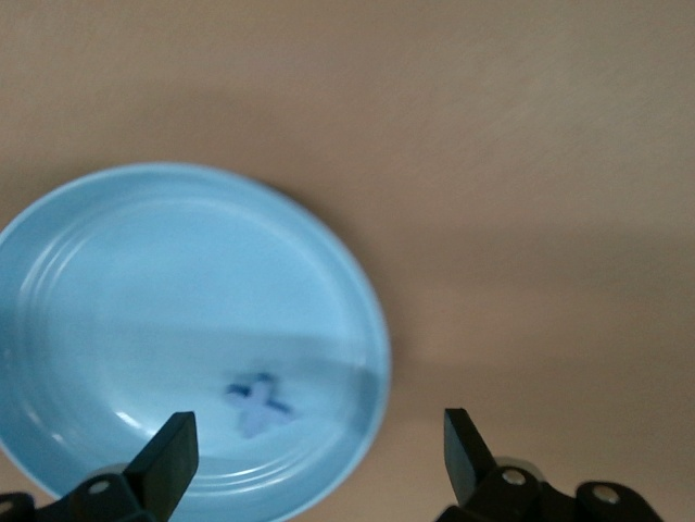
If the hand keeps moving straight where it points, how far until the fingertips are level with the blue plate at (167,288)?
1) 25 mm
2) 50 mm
2)
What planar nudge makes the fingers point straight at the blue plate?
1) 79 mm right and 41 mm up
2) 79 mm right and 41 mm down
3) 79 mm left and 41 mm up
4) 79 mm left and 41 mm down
3)
